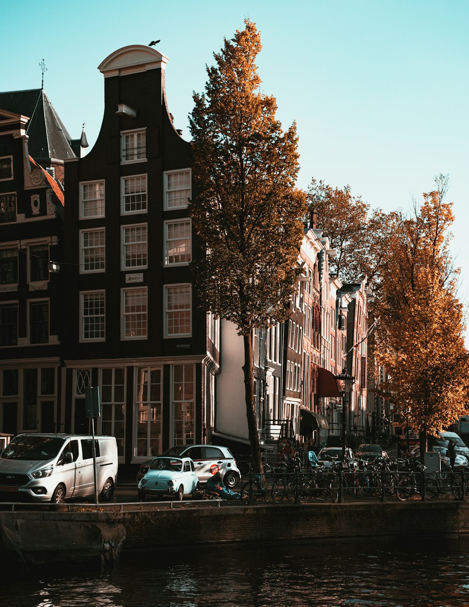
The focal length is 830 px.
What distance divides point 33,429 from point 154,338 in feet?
26.1

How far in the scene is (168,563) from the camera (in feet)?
66.9

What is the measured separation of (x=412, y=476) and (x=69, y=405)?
725 inches

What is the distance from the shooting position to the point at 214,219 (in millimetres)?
29875

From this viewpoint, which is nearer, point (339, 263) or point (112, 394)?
point (112, 394)

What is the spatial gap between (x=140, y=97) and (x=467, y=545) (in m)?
25.8

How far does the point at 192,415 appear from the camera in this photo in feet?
124

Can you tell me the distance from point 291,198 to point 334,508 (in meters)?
11.3

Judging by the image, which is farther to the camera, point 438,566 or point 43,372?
point 43,372

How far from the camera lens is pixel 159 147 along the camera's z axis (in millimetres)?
39500

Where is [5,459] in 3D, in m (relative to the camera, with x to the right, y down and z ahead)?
(-6.49, 4.41, 23.53)

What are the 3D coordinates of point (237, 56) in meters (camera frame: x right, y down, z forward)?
(0.11, -8.95, 30.08)

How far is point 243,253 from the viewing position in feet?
97.6

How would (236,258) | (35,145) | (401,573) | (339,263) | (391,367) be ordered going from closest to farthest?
1. (401,573)
2. (236,258)
3. (391,367)
4. (35,145)
5. (339,263)

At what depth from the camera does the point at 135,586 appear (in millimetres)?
17766

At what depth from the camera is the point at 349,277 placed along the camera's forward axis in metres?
73.6

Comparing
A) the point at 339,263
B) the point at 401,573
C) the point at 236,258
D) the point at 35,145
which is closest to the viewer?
the point at 401,573

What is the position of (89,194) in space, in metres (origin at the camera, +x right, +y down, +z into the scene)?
(-7.16, -5.37, 41.06)

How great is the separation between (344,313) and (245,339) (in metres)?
49.5

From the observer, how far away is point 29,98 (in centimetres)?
5525

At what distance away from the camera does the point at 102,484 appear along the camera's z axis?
2555cm

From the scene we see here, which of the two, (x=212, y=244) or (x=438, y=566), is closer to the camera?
(x=438, y=566)

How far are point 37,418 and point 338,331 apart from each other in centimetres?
4071
